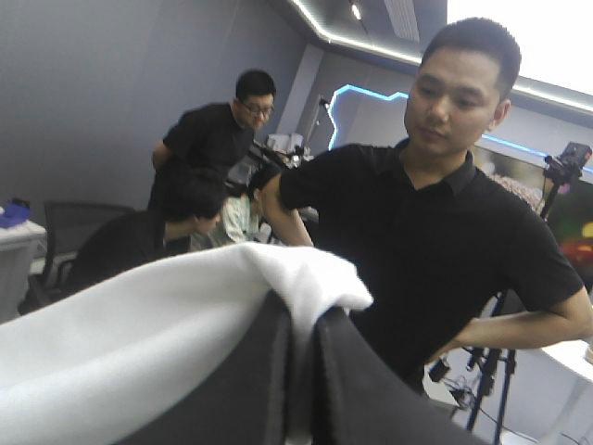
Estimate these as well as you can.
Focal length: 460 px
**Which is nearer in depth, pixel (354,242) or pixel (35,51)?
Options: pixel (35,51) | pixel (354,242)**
pixel (354,242)

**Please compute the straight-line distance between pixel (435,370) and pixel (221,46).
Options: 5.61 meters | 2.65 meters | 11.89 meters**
2.65 meters

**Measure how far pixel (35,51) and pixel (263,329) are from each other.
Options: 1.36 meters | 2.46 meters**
2.46 meters

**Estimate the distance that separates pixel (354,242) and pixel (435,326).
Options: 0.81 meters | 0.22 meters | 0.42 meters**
0.22 meters

